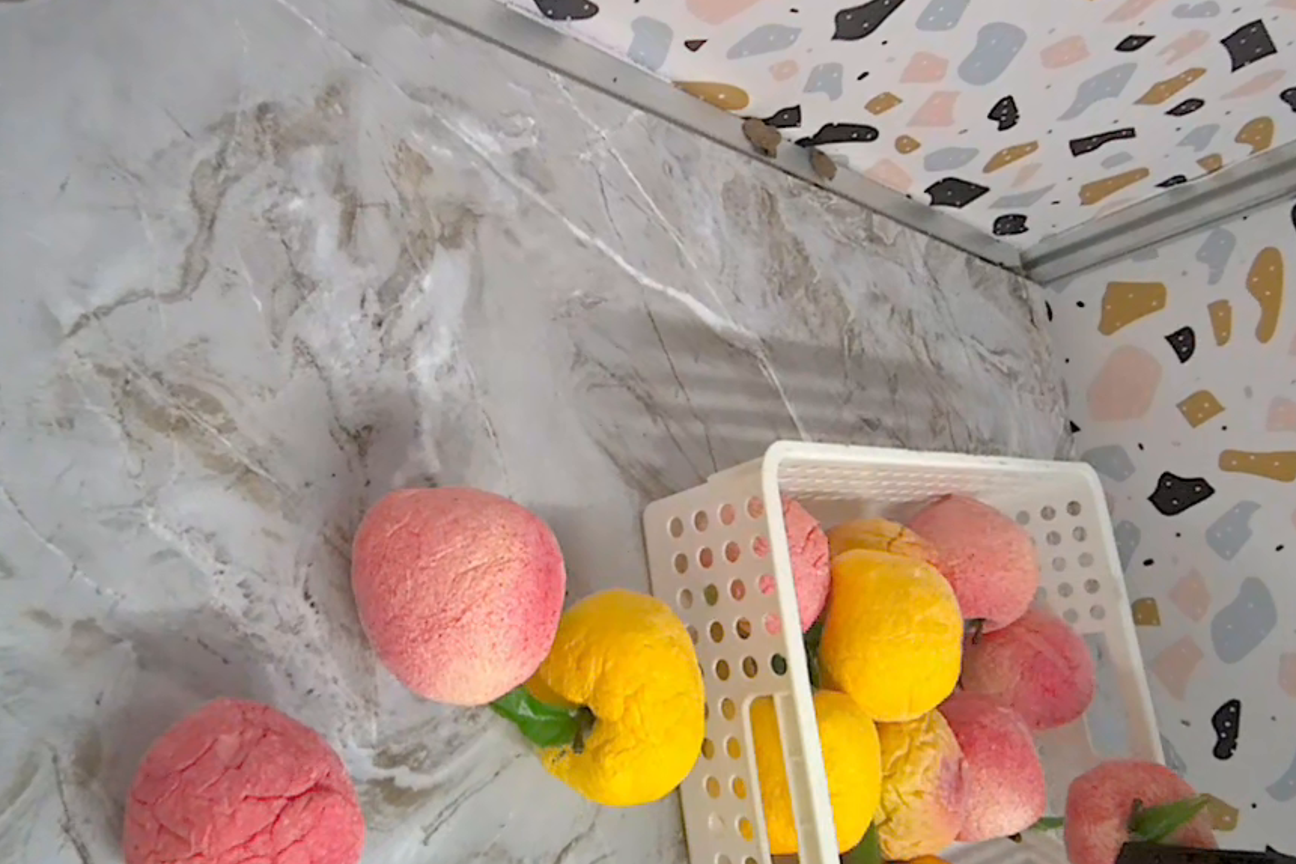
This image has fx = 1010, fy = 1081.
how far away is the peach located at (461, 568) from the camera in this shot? 0.320 m
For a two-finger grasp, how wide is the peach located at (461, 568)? 0.068 m
